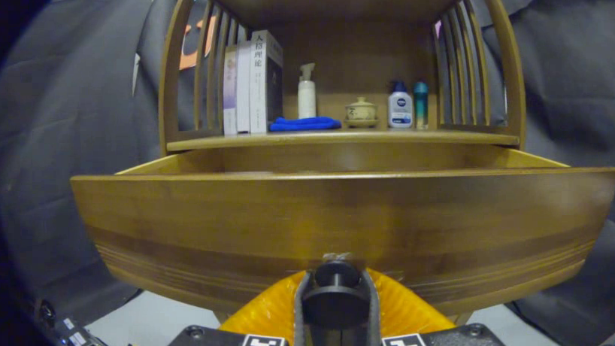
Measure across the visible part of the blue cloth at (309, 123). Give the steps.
True size ≈ 14.7 cm
Edge pixels: (270, 124), (340, 123)
Apparent size = √((340 - 270)² + (124 - 123)²) = 70 px
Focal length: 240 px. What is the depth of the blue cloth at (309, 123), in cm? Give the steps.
Depth = focal length × true size / apparent size = 240 × 14.7 / 70 = 50.4 cm
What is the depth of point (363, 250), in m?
0.141
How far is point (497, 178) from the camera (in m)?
0.129
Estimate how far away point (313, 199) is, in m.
0.134
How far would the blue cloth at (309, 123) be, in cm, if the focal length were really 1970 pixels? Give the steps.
Depth = focal length × true size / apparent size = 1970 × 14.7 / 70 = 413.7 cm
